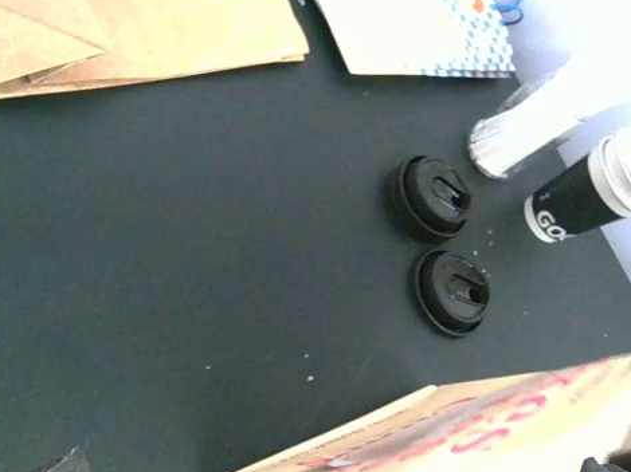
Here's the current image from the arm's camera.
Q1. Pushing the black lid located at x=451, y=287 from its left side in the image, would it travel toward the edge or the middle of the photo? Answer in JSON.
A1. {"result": "the edge"}

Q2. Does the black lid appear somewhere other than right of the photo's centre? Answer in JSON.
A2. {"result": "no"}

